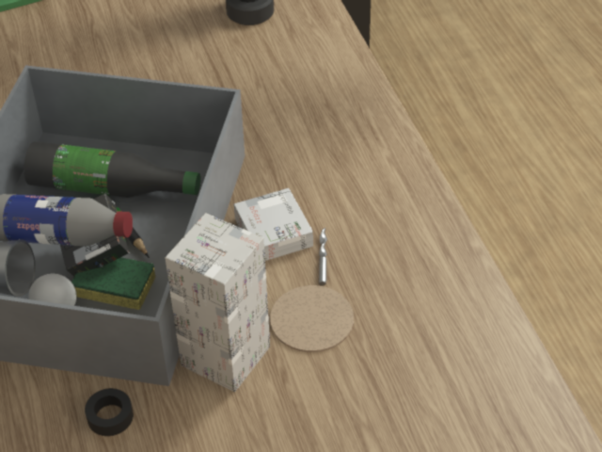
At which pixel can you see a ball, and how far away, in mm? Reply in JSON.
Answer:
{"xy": [53, 290], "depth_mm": 1435}

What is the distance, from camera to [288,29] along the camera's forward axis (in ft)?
6.139

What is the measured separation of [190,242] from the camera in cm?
129.9

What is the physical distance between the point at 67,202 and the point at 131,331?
0.188 meters

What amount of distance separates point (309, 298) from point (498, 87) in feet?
5.945

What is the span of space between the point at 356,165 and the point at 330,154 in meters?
0.041

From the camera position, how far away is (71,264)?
1479 mm

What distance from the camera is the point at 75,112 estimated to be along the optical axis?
166.9 centimetres

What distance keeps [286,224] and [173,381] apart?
263 millimetres

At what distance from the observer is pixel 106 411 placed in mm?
1381

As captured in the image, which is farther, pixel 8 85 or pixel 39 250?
pixel 8 85

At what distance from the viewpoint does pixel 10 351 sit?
1416 mm

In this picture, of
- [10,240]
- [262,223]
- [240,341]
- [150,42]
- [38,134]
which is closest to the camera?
[240,341]

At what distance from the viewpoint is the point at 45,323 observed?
136.1 centimetres

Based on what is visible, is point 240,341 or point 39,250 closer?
point 240,341

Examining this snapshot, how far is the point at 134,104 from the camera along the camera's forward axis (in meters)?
1.638

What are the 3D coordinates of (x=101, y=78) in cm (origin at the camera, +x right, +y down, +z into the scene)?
(-26.9, -19.8, 161.4)

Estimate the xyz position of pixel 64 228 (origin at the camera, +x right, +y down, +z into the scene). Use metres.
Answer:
(-0.279, 0.003, 1.412)

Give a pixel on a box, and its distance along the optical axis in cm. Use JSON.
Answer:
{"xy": [276, 222], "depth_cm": 154.4}
